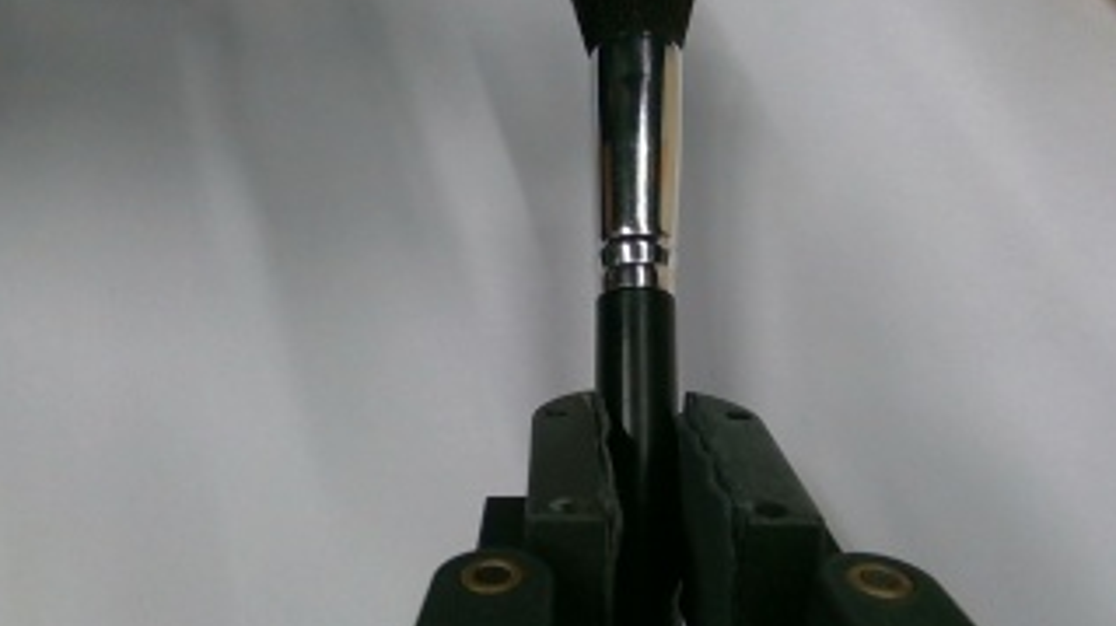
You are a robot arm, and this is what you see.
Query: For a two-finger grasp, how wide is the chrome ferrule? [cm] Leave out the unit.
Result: 1.0
